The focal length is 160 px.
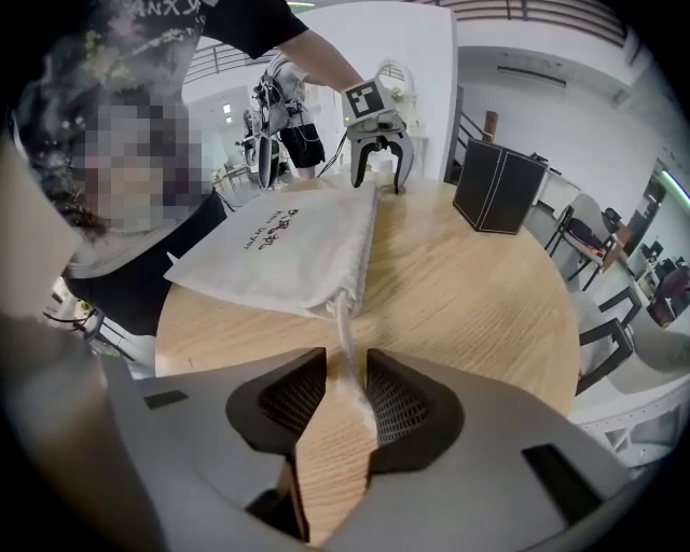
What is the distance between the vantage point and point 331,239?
0.622ft

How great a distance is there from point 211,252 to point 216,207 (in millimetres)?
243

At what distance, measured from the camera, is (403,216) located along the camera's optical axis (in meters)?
0.237

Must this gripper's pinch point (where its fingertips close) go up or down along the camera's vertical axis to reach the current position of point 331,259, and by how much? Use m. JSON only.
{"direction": "up", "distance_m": 0.063}

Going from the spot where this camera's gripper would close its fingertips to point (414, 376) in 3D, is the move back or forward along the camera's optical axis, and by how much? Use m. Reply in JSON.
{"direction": "back", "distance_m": 0.038}

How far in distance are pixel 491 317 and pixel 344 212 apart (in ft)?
0.704

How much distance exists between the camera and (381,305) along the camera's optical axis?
135mm

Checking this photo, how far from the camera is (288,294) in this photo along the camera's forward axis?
0.140 metres

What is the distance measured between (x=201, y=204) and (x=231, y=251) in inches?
9.56

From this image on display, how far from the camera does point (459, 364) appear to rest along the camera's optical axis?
0.304ft

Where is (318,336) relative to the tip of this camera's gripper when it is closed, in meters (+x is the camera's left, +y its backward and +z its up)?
(0.016, -0.012, 0.001)

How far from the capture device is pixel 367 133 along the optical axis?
0.253m

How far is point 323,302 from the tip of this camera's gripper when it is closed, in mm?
33

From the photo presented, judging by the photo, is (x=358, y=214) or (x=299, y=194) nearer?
(x=358, y=214)

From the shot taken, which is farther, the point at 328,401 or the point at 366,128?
the point at 366,128

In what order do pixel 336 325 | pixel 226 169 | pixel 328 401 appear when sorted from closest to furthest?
pixel 328 401 < pixel 336 325 < pixel 226 169

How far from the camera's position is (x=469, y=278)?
145 millimetres

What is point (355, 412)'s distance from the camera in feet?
0.264

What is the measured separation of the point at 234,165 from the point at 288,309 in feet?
16.439

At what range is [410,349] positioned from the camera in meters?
0.106

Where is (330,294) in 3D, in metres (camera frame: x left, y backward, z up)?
(0.013, -0.118, -0.019)

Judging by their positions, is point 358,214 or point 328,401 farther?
point 358,214

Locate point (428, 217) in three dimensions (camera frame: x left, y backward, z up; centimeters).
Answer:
(-12.3, -23.1, 7.9)

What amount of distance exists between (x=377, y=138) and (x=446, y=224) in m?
0.209

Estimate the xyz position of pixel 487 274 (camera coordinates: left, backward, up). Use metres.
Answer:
(-0.151, -0.146, -0.006)

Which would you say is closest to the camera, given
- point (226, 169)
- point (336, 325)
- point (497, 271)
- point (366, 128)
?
point (336, 325)

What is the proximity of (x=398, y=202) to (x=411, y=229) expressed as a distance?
0.090 m
